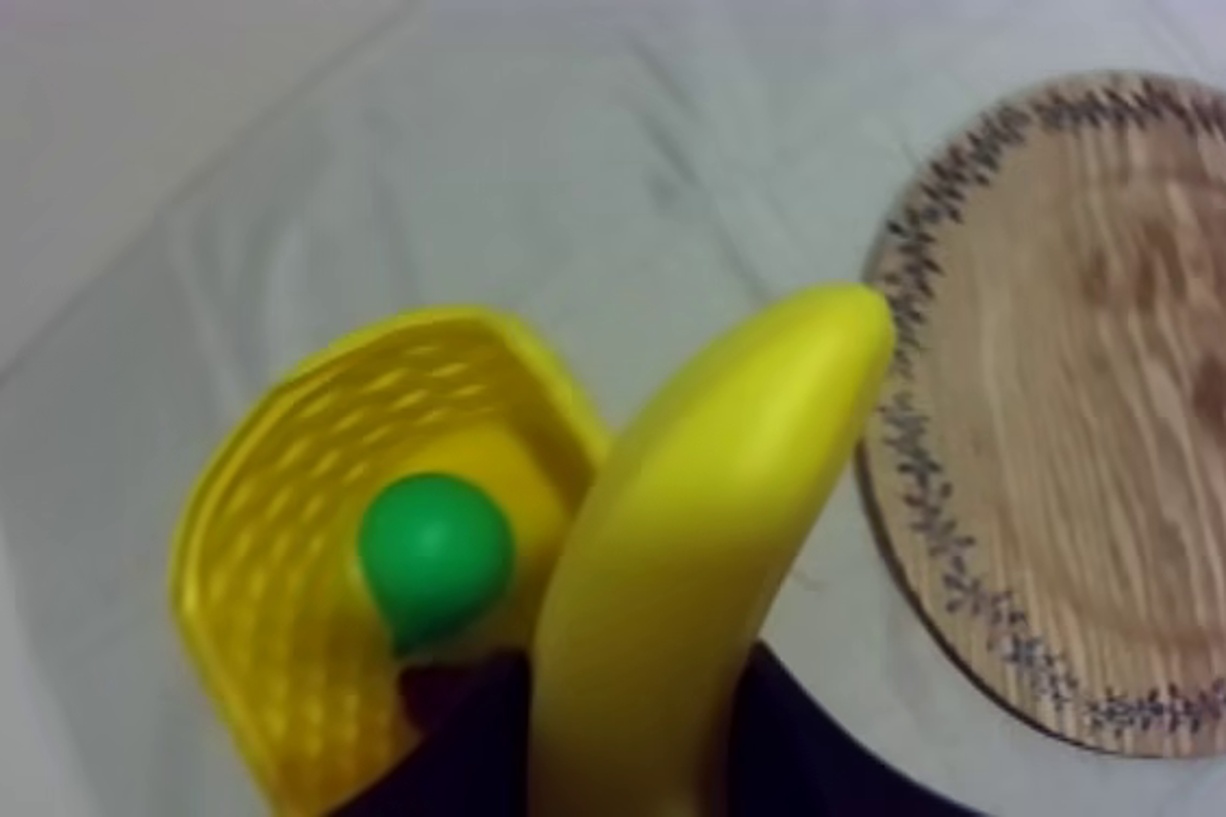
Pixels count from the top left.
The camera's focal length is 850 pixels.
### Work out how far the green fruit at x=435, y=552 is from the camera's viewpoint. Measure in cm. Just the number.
32.7

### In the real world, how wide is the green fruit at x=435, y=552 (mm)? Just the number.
64

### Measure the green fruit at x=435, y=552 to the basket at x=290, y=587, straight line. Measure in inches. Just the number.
2.7

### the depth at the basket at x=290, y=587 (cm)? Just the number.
33.4

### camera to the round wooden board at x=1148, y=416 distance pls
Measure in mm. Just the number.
319

